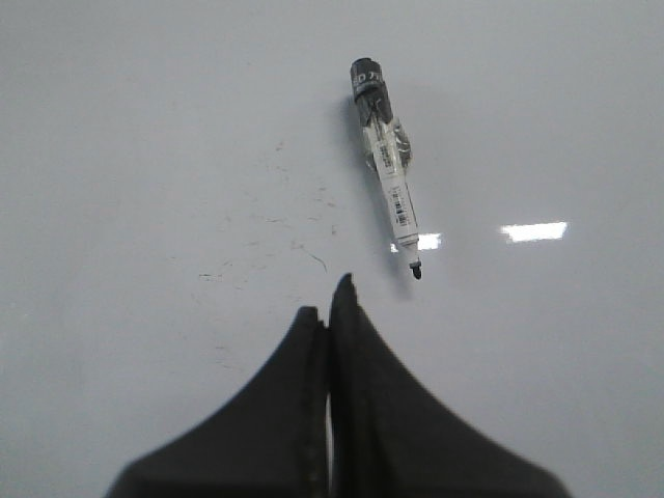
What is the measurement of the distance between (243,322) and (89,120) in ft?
0.58

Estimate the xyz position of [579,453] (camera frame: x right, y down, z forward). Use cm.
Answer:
(14.1, 12.9, 29.4)

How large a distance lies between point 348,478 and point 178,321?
271 millimetres

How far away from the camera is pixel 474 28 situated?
0.34 m

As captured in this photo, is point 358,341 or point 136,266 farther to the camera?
point 136,266

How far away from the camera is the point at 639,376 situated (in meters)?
0.30

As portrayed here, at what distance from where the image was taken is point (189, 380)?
0.32m

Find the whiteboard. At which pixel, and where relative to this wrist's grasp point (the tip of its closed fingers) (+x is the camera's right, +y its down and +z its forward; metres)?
[157,125], offset (-0.120, -0.103, 0.235)

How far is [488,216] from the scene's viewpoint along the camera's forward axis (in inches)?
12.64

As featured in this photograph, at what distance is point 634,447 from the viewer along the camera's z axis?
0.29 metres

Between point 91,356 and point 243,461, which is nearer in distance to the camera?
point 243,461

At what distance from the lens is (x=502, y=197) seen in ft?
1.06

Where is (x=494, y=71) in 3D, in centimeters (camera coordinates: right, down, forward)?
(10.6, -10.3, 33.7)

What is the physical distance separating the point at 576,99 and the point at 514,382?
18.1 centimetres

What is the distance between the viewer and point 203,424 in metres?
0.07

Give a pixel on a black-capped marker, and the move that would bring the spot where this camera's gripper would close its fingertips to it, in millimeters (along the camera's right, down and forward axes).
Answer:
(386, 167), offset (33, -70, 193)

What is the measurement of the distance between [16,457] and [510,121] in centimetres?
37.4

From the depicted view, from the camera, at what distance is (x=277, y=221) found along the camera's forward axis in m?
0.33

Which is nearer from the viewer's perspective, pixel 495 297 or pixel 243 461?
pixel 243 461
